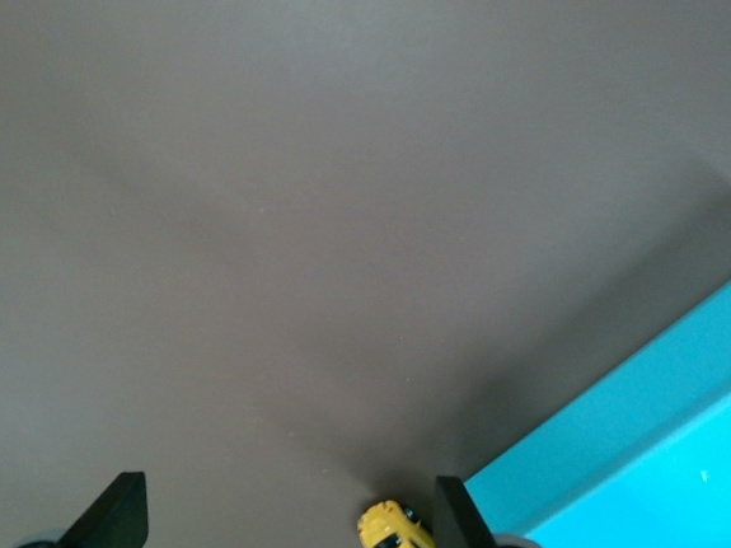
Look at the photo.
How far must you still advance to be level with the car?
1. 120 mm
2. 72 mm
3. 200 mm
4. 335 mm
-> 3
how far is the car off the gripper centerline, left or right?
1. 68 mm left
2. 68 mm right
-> 2
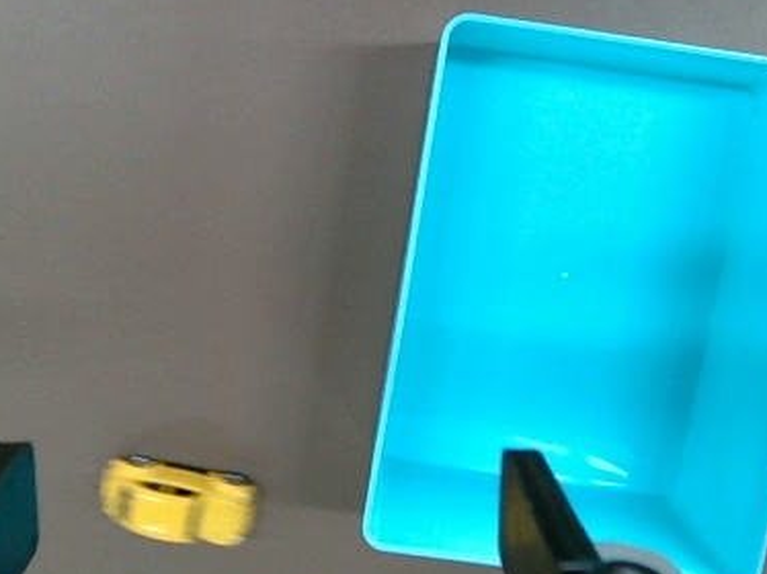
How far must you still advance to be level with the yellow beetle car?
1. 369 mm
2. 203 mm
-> 1
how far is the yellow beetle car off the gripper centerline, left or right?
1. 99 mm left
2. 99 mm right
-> 1
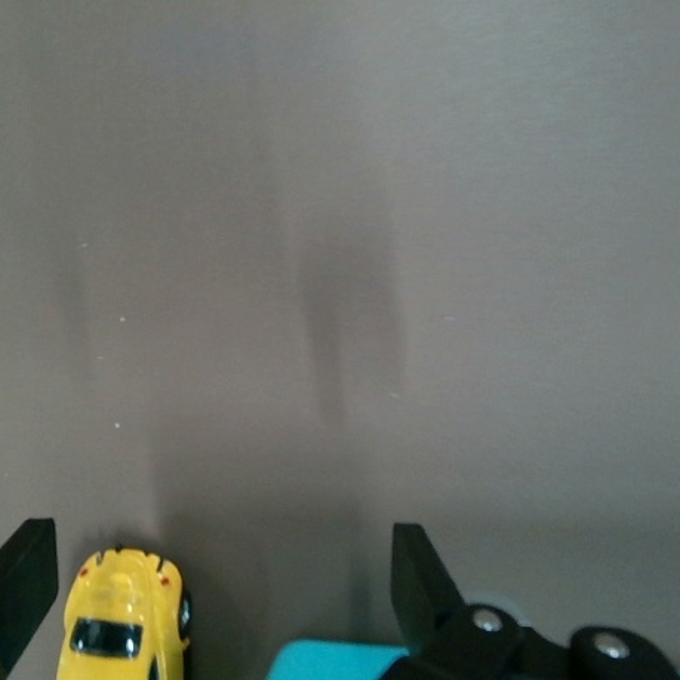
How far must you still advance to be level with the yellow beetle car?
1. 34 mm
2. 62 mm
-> 1
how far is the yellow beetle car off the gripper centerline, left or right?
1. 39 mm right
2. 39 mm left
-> 2
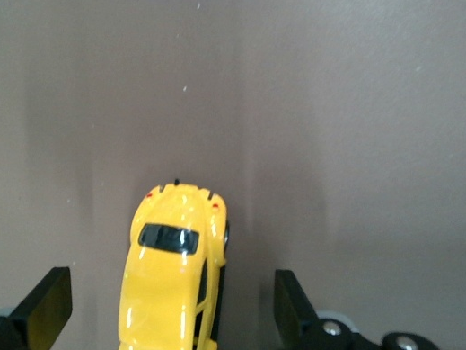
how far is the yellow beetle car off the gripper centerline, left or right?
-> 1 mm left.
